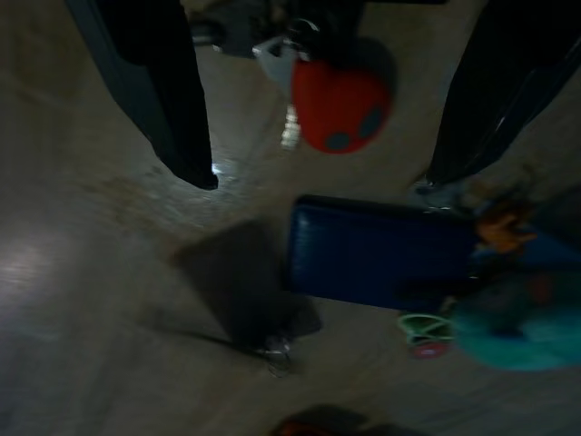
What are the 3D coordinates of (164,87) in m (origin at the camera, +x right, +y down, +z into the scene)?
(-0.025, -0.025, 0.072)

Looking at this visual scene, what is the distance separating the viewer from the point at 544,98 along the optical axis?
0.071 m

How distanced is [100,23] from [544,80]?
0.259ft

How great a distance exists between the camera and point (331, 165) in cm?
24.6

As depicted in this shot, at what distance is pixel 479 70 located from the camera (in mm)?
82

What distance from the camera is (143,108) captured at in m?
0.073

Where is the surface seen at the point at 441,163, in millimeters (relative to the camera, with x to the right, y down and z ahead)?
(44, -15, 107)

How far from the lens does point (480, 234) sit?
261 millimetres

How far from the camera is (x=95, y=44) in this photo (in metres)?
0.064

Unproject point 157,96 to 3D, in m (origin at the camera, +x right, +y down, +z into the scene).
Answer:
(-0.025, -0.022, 0.070)

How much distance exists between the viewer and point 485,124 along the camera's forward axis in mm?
80

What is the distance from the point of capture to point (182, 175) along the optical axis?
100mm

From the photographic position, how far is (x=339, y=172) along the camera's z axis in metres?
0.250
